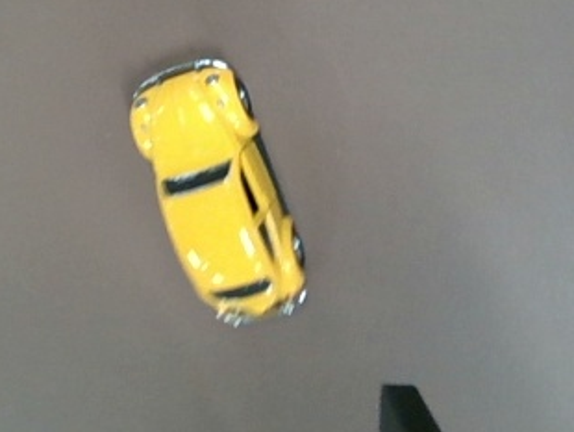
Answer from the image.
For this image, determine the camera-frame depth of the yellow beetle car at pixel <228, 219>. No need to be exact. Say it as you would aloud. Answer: twenty-seven centimetres
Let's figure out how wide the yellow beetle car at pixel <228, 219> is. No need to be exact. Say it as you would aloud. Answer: five centimetres
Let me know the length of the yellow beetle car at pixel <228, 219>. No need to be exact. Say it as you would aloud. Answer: eleven centimetres
